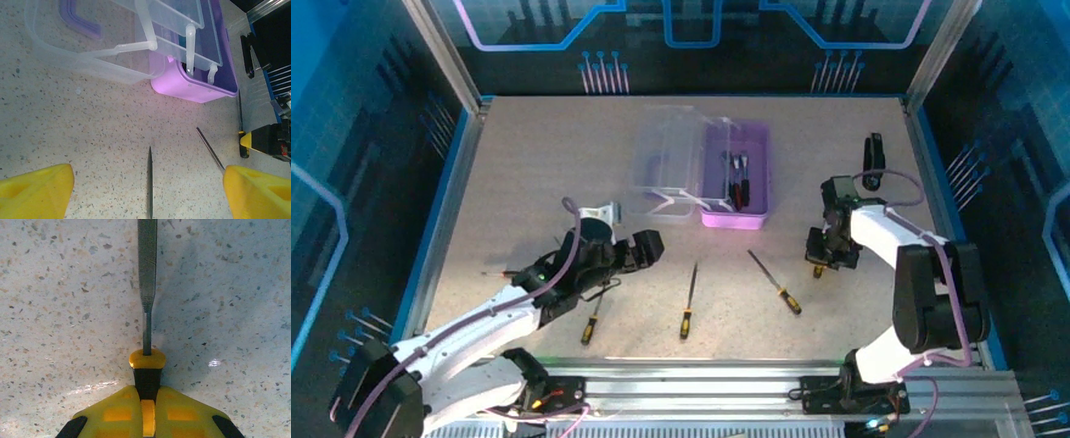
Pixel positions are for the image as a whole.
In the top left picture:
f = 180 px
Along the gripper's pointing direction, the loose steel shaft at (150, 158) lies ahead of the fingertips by 12.4 cm.
